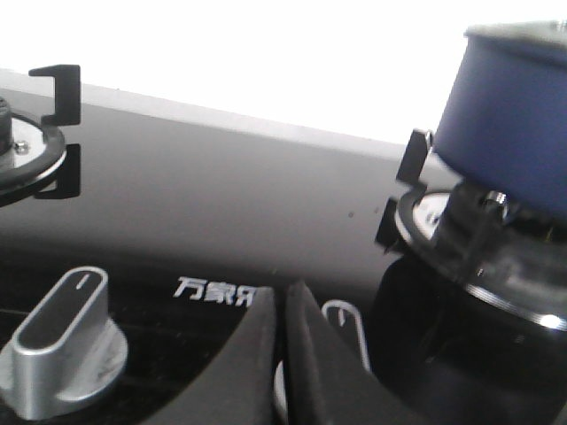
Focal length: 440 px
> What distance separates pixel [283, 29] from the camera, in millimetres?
519 mm
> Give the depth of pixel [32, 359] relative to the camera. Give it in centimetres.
13.7 cm
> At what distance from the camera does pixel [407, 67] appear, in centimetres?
54.5 cm
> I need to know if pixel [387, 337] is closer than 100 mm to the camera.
no
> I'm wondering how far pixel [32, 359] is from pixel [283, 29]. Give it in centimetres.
46.1 cm
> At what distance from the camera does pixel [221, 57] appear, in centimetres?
53.0 cm
